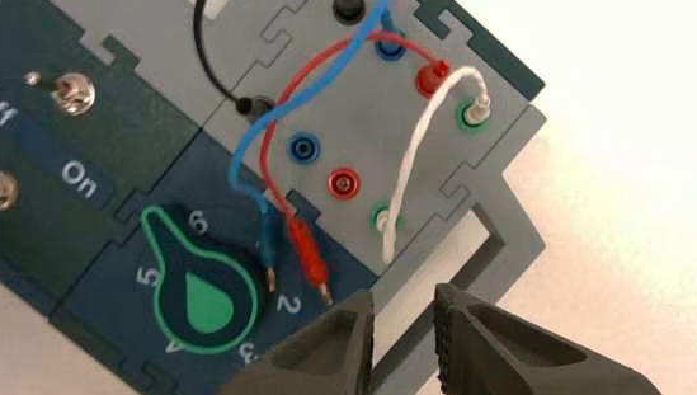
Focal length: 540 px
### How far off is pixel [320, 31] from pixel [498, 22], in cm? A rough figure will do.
13 centimeters.

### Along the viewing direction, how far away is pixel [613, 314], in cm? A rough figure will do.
32 centimeters.

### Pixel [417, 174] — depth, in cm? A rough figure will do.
23 centimeters.

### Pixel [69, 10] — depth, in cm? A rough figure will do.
23 centimeters.

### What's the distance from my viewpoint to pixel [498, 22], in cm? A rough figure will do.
31 centimeters.

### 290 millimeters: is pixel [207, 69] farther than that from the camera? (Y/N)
N.

